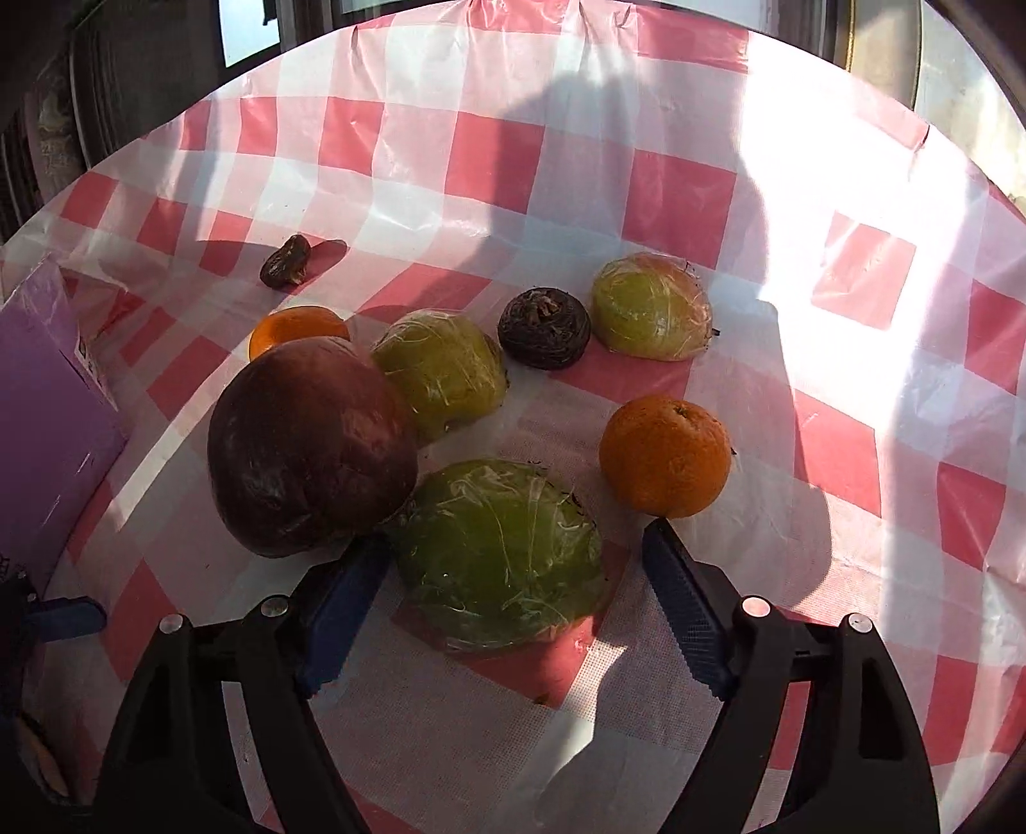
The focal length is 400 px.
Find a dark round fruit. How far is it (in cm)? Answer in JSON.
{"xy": [546, 328], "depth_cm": 15.7}
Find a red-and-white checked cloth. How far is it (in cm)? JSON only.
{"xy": [680, 193], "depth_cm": 16.6}
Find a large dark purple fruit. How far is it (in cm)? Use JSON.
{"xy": [308, 450], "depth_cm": 8.1}
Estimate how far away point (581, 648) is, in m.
0.102
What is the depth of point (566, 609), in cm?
9.5
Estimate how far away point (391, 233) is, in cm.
23.5
